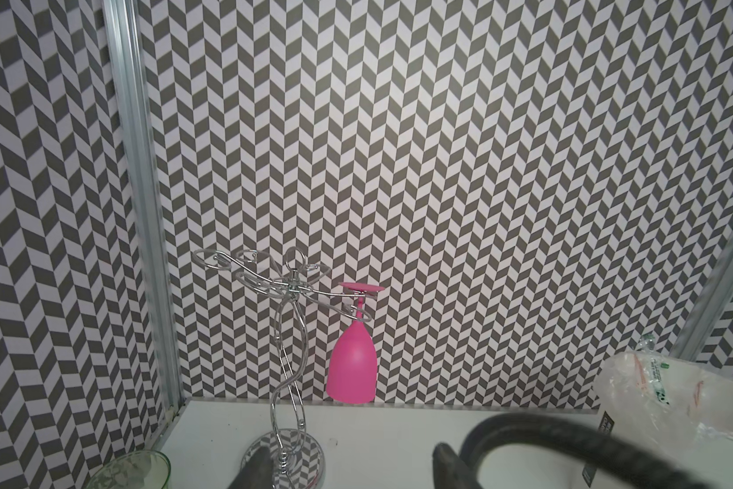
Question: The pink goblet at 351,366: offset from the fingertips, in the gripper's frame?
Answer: 0.019 metres to the right, then 0.222 metres down, then 0.295 metres forward

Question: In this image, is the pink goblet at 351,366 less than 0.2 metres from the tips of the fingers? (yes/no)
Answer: No

